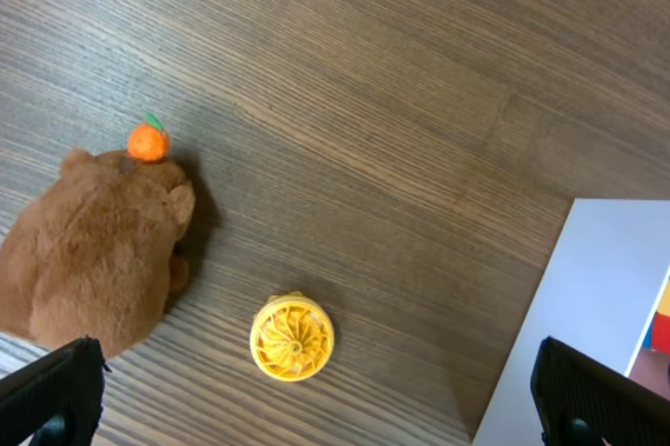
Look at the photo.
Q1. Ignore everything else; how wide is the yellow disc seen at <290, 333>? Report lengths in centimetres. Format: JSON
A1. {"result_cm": 5.1}

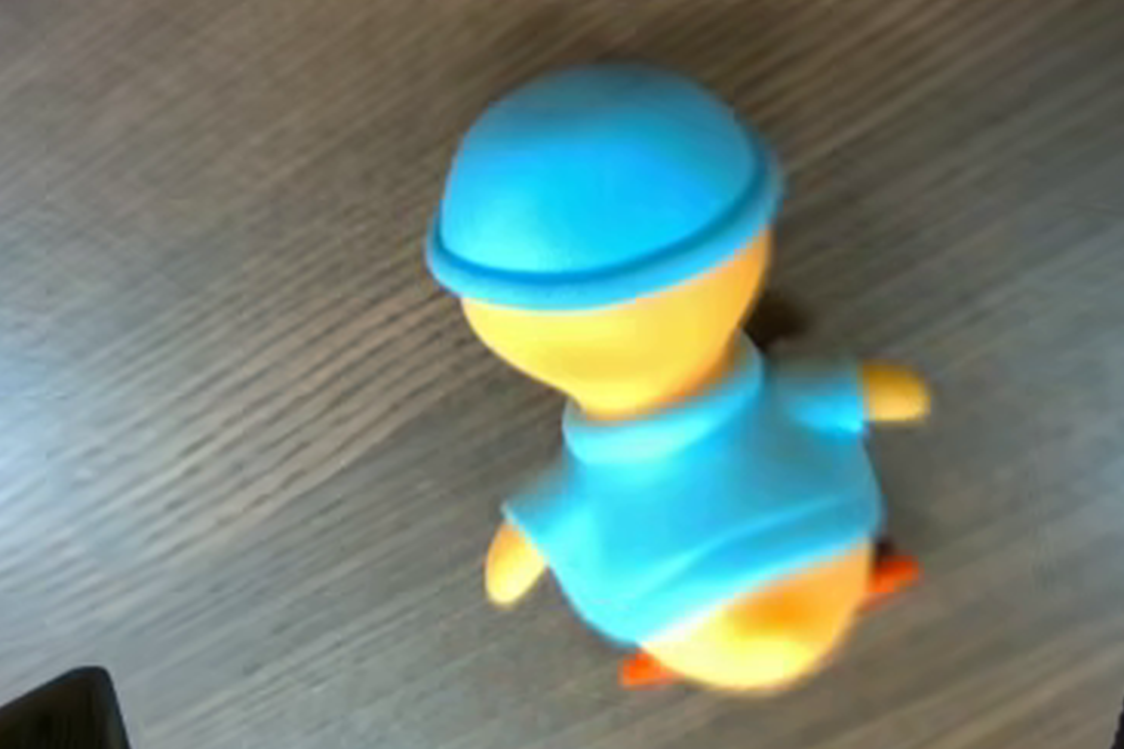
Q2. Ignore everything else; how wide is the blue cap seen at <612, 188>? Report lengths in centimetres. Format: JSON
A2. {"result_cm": 5.0}

